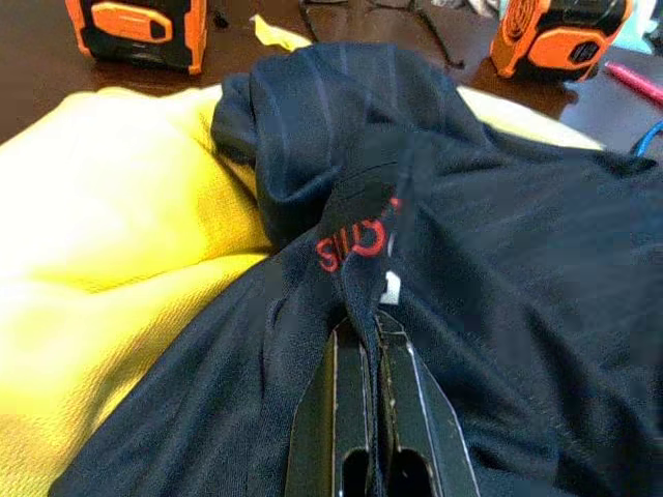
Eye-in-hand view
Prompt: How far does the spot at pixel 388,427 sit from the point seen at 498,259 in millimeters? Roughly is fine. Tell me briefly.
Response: Just about 71 mm.

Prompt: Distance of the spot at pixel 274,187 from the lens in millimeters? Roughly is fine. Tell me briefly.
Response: Depth: 126 mm.

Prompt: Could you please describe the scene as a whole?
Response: In the foreground, the jaws of a gripper pinch dark fabric that bears red markings, and bright yellow fabric lies to the left. Behind the fabric, two black and orange objects stand on a dark, glossy surface. A pink, slender object and part of something blue are visible near the right edge.

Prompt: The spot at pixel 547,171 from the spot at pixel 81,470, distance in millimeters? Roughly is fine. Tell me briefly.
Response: roughly 158 mm

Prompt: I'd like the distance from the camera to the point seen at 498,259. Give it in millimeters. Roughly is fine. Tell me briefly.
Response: Somewhere near 122 mm.

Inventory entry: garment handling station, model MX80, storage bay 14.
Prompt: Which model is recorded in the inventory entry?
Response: The recorded model is MX80.

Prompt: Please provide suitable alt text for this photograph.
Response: A gripper pinches dark fabric next to yellow fabric on a dark surface.

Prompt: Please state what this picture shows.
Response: The picture shows a dark gripper holding a fold of dark fabric, with yellow fabric beside it and black and orange objects behind it on a dark surface.

